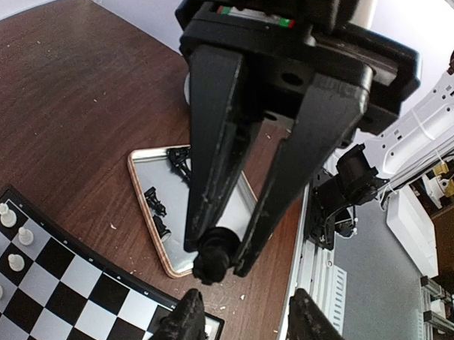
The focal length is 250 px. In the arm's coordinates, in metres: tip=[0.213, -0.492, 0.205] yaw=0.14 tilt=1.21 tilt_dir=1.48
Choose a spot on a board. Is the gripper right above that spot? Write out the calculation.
Board: pixel (70, 296)
Spot straight below the gripper: (154, 323)
Error right in the image ≈ -0.086 m
Error up in the image ≈ 0.004 m
Image right, in the arm's axes = (cos(yaw), sin(yaw)) = (cos(0.14), sin(0.14)) = (0.990, 0.140)
Image up, in the arm's axes = (-sin(yaw), cos(yaw)) = (-0.140, 0.990)
Move = error right * image right + error up * image up = -0.086 * (0.990, 0.140) + 0.004 * (-0.140, 0.990) = (-0.086, -0.008) m
New position = tip + move = (0.213, -0.492) + (-0.086, -0.008) = (0.127, -0.500) m
Length of the move = sqrt((-0.086)^2 + (-0.008)^2) = 0.086 m
Lined up (within 0.02 m)? 0.086 >= 0.02, so no
